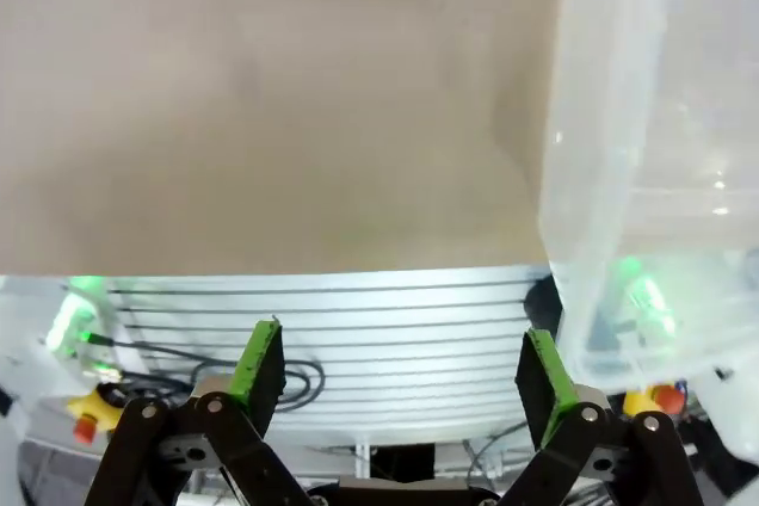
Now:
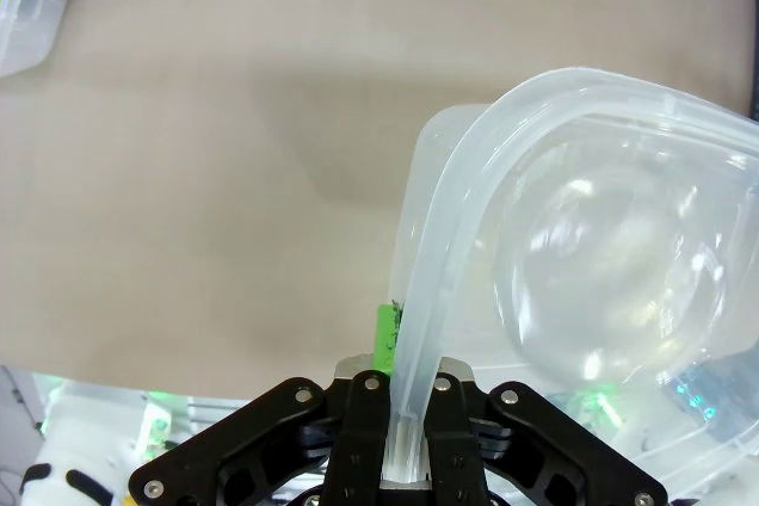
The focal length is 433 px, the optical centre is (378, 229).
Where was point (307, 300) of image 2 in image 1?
[54, 132]
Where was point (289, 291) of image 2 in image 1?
[35, 126]
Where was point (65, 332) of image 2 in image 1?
out of view
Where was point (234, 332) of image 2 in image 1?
[13, 191]
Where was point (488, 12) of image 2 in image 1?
out of view
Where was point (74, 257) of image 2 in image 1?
out of view
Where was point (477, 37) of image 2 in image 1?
out of view
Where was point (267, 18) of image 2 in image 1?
out of view
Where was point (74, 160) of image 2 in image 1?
out of view
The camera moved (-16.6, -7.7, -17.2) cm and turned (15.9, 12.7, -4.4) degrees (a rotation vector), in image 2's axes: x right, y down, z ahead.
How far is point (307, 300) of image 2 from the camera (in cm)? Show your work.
In image 1: (54, 132)
Lens distortion: too large to triangulate
Depth by eye: about 33.1 cm
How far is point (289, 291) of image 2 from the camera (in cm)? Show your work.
In image 1: (35, 126)
Lens distortion: too large to triangulate
Depth by eye: about 32.6 cm
